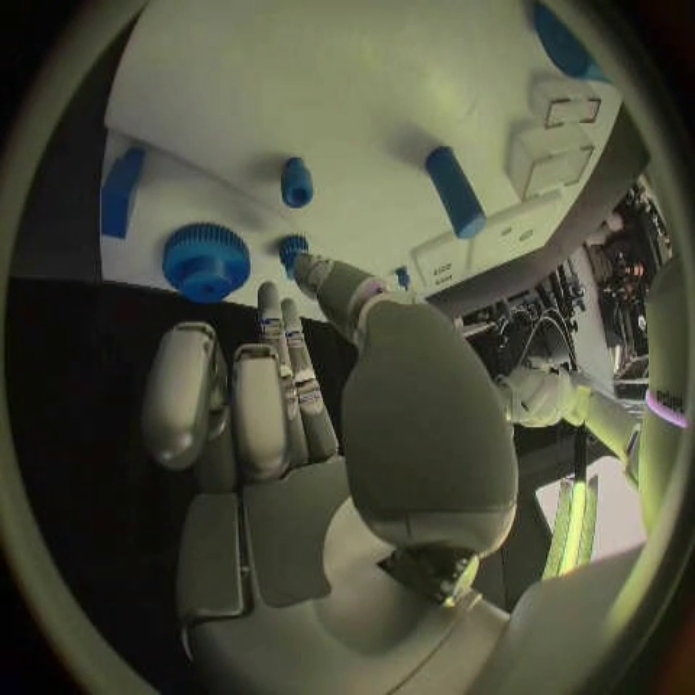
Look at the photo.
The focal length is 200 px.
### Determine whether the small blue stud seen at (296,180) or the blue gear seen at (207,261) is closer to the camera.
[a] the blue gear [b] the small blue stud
[b]

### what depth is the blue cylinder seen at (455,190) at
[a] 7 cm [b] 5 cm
[a]

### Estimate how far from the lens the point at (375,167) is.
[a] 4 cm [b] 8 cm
[b]

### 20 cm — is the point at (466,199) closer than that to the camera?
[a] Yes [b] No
[a]

